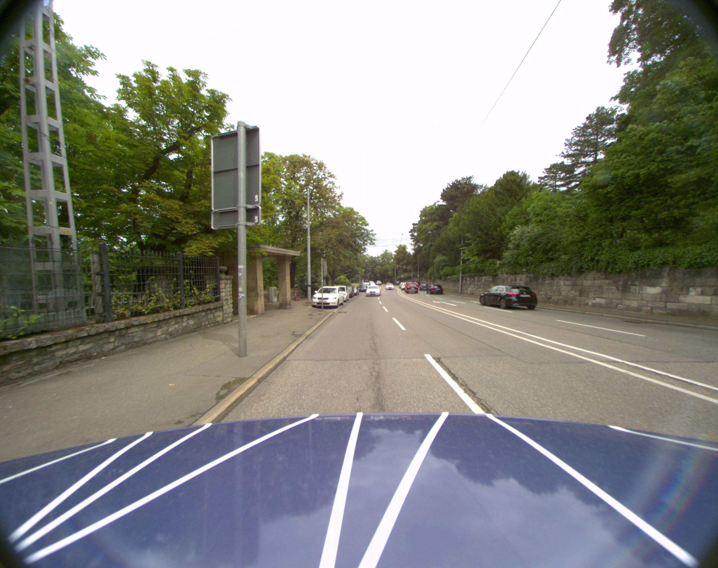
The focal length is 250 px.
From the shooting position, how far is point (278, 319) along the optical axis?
1153cm

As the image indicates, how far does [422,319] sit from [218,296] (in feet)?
30.8

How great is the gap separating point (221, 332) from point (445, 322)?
9.38 m

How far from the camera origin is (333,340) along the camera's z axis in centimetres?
766

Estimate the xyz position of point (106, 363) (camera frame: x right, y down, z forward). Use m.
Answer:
(-4.83, 1.45, 4.80)

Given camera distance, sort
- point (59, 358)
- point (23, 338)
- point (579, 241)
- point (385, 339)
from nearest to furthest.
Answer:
point (23, 338) → point (59, 358) → point (385, 339) → point (579, 241)

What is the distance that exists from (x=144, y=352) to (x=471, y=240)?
2742cm

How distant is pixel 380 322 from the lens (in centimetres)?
1268

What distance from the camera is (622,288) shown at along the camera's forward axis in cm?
1193

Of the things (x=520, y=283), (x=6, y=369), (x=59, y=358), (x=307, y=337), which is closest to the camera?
(x=6, y=369)

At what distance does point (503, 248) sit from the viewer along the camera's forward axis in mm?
21865

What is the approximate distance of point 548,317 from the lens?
13.7 metres

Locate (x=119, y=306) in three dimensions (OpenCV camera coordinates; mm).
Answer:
(-4904, 400, 5141)

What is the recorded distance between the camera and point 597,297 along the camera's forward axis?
13125 millimetres

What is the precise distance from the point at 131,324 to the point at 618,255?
1860 cm

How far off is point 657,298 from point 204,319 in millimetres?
17447

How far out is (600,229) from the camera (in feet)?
41.1

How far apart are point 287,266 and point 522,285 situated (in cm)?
1756

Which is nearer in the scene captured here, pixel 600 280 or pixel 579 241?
pixel 600 280

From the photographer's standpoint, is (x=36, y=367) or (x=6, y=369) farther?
(x=36, y=367)

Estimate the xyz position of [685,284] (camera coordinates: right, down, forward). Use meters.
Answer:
(12.36, -0.09, 9.60)

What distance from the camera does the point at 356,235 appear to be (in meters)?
28.1

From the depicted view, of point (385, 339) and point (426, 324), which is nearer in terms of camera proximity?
point (385, 339)
